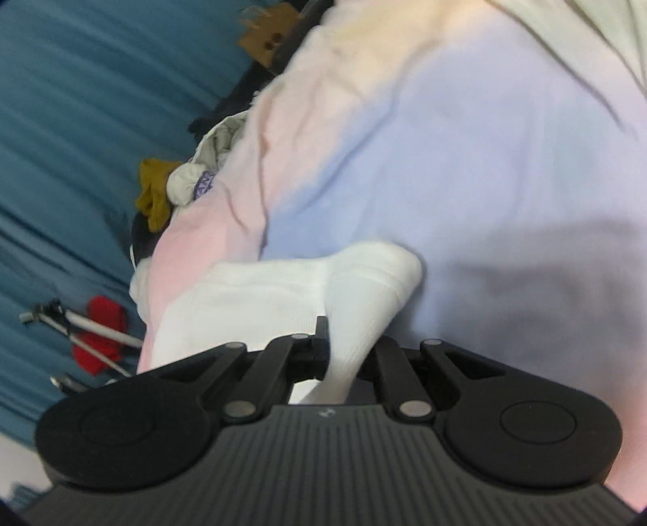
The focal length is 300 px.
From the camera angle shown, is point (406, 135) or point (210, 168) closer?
point (406, 135)

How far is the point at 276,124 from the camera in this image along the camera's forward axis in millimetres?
324

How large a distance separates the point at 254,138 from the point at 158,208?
2.568 ft

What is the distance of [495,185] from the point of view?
12.4 centimetres

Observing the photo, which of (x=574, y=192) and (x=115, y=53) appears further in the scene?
(x=115, y=53)

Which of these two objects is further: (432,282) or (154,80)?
(154,80)

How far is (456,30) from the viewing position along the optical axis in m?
0.159

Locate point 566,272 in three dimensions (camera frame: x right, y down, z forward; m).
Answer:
(0.092, 0.008, 0.089)

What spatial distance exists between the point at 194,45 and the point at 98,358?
5.412ft

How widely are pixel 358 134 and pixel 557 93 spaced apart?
0.143 meters

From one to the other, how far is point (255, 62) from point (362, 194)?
4.885 feet

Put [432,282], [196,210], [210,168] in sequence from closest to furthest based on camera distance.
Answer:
[432,282] < [196,210] < [210,168]

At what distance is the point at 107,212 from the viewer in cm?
114.4

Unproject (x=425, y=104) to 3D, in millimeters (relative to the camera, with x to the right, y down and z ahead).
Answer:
(62, -95, 170)

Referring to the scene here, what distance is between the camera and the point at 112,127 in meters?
1.067

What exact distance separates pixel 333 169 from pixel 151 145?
54.13 inches

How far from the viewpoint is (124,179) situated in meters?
1.160

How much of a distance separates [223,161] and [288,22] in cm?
76.3

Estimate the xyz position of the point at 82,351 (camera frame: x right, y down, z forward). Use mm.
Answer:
(-1210, 485, 1038)

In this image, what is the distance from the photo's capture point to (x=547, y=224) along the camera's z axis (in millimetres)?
100

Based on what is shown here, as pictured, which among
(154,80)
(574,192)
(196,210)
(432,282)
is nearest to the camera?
(574,192)

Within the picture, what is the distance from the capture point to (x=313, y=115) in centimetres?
27.2

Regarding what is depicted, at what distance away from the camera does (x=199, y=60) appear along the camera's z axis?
120.1 centimetres
